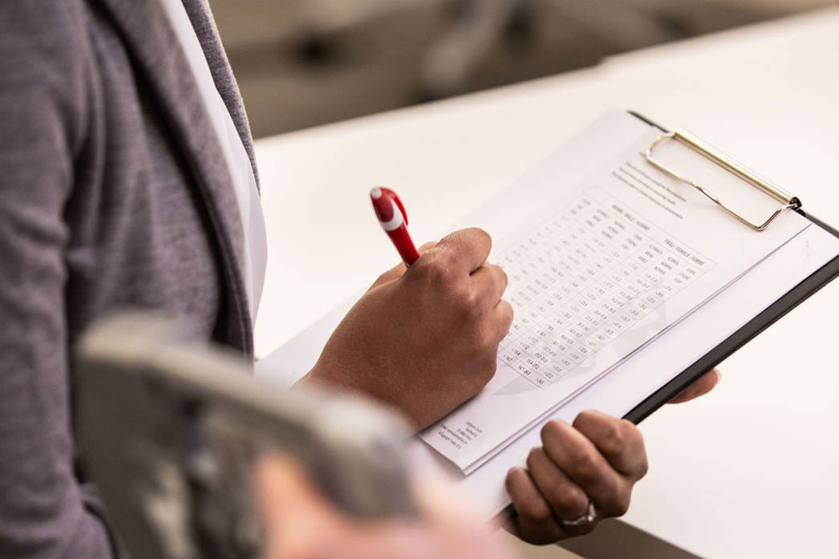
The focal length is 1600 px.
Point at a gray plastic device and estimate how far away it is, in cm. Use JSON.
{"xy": [204, 467], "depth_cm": 68.9}
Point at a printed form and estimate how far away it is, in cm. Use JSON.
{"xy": [600, 273], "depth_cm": 104.3}
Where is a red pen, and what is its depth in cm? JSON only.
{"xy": [394, 221], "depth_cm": 98.2}
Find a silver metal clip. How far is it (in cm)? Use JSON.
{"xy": [731, 168], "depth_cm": 107.5}
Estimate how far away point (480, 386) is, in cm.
100.1
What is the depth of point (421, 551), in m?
0.66
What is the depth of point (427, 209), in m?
1.28
